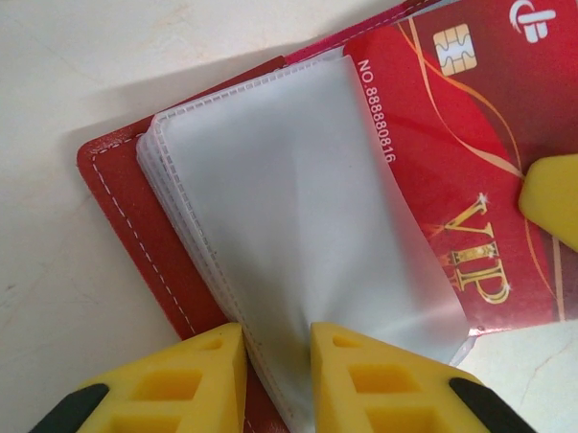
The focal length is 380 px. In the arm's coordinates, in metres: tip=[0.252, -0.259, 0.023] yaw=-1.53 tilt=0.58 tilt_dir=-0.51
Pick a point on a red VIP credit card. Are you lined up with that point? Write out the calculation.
Red VIP credit card: at (470, 82)
Going straight down, the gripper lands at: (278, 342)
Gap right in the image ≈ 0.046 m
Gap up in the image ≈ 0.063 m
Image right, in the arm's axes = (cos(yaw), sin(yaw)) = (cos(-1.53), sin(-1.53)) = (0.041, -0.999)
Image up, in the arm's axes = (-sin(yaw), cos(yaw)) = (0.999, 0.041)
Move = gap right · image right + gap up · image up = 0.046 · (0.041, -0.999) + 0.063 · (0.999, 0.041) = (0.065, -0.043) m
Target = tip + move = (0.252, -0.259) + (0.065, -0.043) = (0.317, -0.302) m
Length of the move = √(0.065² + (-0.043)²) = 0.078 m
Lined up (within 0.02 m)? 0.078 ≥ 0.02, so no
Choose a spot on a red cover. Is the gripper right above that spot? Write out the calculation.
Red cover: at (112, 174)
Going straight down, the gripper lands at: (278, 342)
Gap right in the image ≈ -0.038 m
Gap up in the image ≈ 0.042 m
Image right, in the arm's axes = (cos(yaw), sin(yaw)) = (cos(-1.53), sin(-1.53)) = (0.041, -0.999)
Image up, in the arm's axes = (-sin(yaw), cos(yaw)) = (0.999, 0.041)
Move = gap right · image right + gap up · image up = -0.038 · (0.041, -0.999) + 0.042 · (0.999, 0.041) = (0.040, 0.040) m
Target = tip + move = (0.252, -0.259) + (0.040, 0.040) = (0.292, -0.219) m
Length of the move = √(0.040² + 0.040²) = 0.057 m
Lined up (within 0.02 m)? 0.057 ≥ 0.02, so no
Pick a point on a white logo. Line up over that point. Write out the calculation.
White logo: at (532, 21)
Going straight down, the gripper lands at: (278, 342)
Gap right in the image ≈ 0.057 m
Gap up in the image ≈ 0.077 m
Image right, in the arm's axes = (cos(yaw), sin(yaw)) = (cos(-1.53), sin(-1.53)) = (0.041, -0.999)
Image up, in the arm's axes = (-sin(yaw), cos(yaw)) = (0.999, 0.041)
Move = gap right · image right + gap up · image up = 0.057 · (0.041, -0.999) + 0.077 · (0.999, 0.041) = (0.079, -0.054) m
Target = tip + move = (0.252, -0.259) + (0.079, -0.054) = (0.331, -0.313) m
Length of the move = √(0.079² + (-0.054)²) = 0.096 m
Lined up before moving (within 0.02 m)? 0.096 ≥ 0.02, so no
